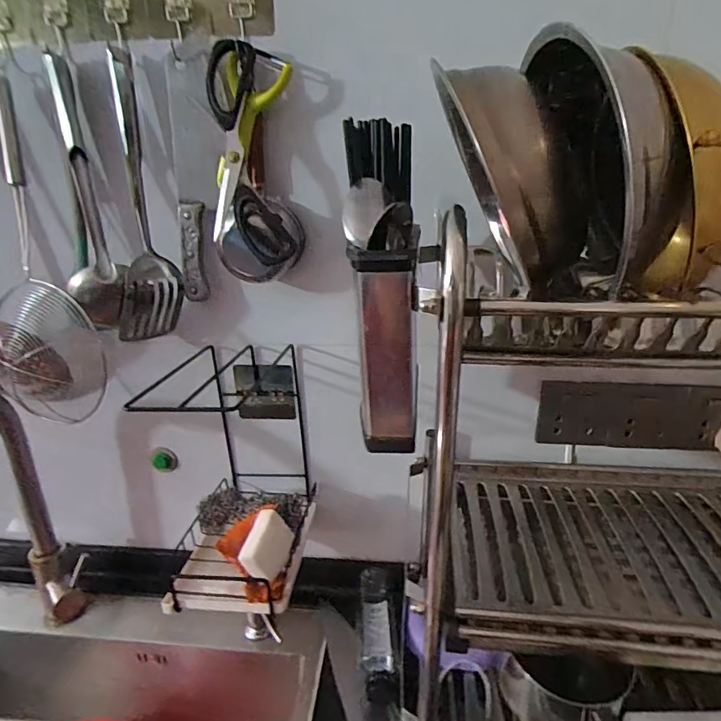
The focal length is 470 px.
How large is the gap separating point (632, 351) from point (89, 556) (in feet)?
2.38

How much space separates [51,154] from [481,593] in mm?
695

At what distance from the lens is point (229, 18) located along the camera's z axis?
48.3 centimetres

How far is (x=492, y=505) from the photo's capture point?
21.60 inches

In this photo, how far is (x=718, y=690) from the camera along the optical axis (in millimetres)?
533

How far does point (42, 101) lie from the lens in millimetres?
534

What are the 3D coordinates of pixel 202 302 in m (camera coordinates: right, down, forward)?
(-0.198, -0.073, 0.593)

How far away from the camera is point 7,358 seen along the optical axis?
1.759 ft

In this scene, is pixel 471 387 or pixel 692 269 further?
pixel 471 387

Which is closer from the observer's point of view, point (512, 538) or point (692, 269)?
point (692, 269)

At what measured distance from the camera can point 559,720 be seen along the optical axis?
1.585 feet

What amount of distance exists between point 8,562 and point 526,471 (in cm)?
83.6

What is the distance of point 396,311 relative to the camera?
340mm

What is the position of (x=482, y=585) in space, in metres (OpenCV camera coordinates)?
(0.115, 0.212, 0.445)

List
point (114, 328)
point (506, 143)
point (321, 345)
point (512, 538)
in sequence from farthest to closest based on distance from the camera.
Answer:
1. point (321, 345)
2. point (114, 328)
3. point (512, 538)
4. point (506, 143)

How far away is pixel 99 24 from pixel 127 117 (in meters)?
0.10

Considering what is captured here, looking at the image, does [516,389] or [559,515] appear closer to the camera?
[559,515]

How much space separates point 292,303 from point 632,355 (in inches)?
14.75

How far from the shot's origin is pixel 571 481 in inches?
23.12

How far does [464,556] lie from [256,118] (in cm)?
50.2

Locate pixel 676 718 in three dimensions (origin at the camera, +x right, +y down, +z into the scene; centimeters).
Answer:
(32.6, 36.9, 48.8)

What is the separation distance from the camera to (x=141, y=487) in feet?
2.37

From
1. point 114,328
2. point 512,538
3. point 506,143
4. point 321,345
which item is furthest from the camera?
point 321,345
